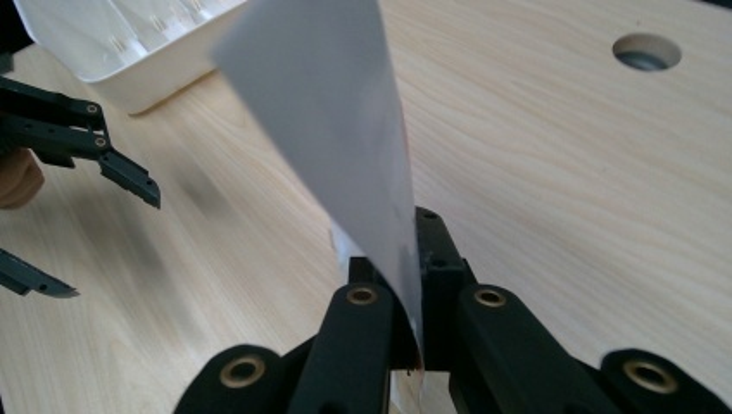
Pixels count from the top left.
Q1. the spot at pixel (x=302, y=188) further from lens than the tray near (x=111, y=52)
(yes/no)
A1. no

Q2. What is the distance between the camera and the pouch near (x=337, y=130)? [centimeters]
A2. approximately 6.4 cm

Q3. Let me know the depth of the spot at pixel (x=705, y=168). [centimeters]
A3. approximately 24.2 cm

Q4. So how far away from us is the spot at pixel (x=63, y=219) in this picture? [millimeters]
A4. approximately 312 mm

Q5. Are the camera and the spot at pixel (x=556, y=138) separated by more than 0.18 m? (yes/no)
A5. yes

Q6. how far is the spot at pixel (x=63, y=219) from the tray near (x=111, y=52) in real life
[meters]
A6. approximately 0.215 m

